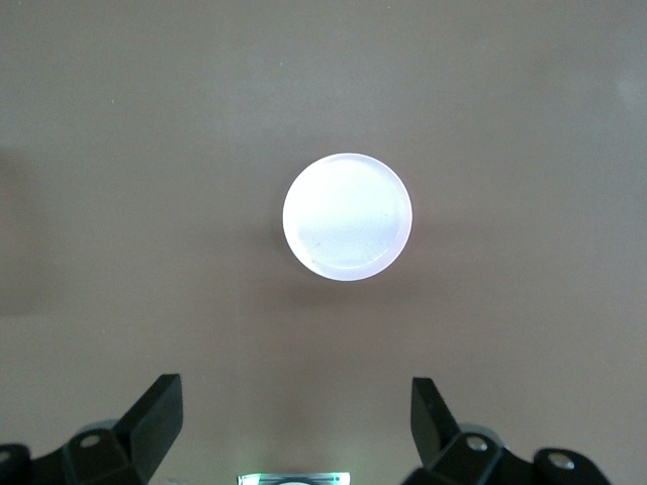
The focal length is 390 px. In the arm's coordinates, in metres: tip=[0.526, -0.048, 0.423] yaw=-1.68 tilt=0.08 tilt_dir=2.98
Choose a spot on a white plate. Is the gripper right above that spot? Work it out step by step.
White plate: pixel (347, 209)
Going straight down, the gripper lands at: (316, 229)
Error right in the picture ≈ 0.044 m
Error up in the picture ≈ 0.028 m
Picture right, in the arm's axes = (cos(yaw), sin(yaw)) = (cos(-1.68), sin(-1.68)) = (-0.109, -0.994)
Picture up, in the arm's axes = (-sin(yaw), cos(yaw)) = (0.994, -0.109)
Move = error right * picture right + error up * picture up = 0.044 * (-0.109, -0.994) + 0.028 * (0.994, -0.109) = (0.023, -0.047) m
New position = tip + move = (0.526, -0.048) + (0.023, -0.047) = (0.549, -0.095) m
Length of the move = sqrt(0.023^2 + (-0.047)^2) = 0.052 m
Lined up (within 0.02 m)? 0.052 >= 0.02, so no
